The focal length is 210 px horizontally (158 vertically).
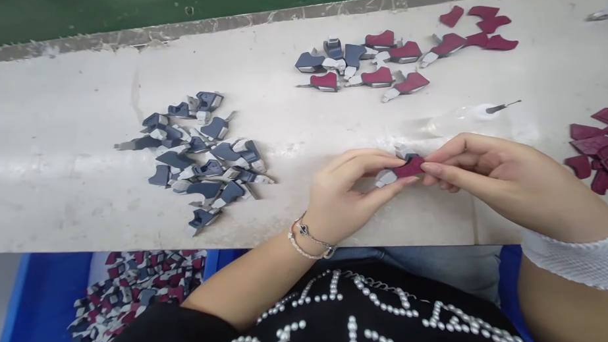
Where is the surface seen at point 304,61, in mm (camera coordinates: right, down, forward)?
(0, -186, 237)

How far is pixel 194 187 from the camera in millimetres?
278

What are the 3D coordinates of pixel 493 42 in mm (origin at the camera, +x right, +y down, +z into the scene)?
(236, -209, 205)

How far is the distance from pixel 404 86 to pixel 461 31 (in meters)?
0.129

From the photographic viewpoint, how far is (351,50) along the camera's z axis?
8.88 inches

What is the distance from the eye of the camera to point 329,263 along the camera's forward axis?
1.146 feet

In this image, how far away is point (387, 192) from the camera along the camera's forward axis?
7.83 inches

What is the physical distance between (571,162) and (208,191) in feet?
1.429

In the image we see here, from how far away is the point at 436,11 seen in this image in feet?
0.700

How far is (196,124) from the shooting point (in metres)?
0.287

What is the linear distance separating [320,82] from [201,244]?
12.96 inches

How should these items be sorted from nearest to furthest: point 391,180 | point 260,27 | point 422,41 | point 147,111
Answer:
point 391,180
point 422,41
point 260,27
point 147,111

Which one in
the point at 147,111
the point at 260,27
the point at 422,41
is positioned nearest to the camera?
the point at 422,41

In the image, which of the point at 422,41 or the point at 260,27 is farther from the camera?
the point at 260,27

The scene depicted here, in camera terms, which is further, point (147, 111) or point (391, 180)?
point (147, 111)

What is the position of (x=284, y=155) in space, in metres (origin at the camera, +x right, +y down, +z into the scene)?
(-0.026, -0.029, 0.279)

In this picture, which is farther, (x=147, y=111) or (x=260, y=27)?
(x=147, y=111)

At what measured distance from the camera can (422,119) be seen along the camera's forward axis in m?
0.238

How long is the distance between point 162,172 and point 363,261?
1.131ft

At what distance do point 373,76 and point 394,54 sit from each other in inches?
1.82

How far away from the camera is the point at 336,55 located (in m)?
0.232

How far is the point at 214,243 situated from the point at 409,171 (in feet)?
0.919

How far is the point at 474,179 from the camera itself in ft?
0.534
